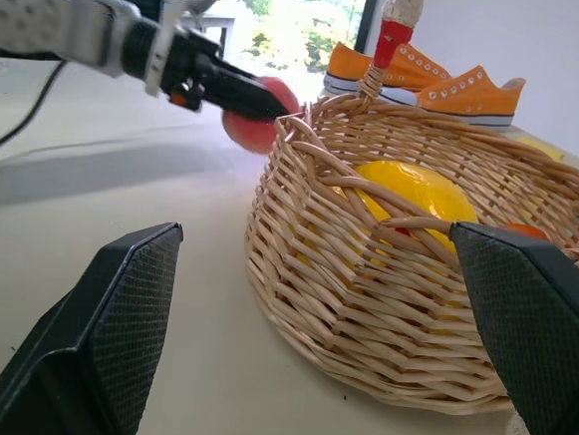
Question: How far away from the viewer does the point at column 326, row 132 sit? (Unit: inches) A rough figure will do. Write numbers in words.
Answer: Eleven inches.

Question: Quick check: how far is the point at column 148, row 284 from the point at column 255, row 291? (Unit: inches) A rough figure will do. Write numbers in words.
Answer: Six inches.

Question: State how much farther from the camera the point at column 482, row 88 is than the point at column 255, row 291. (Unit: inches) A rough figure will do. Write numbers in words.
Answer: Fifteen inches.

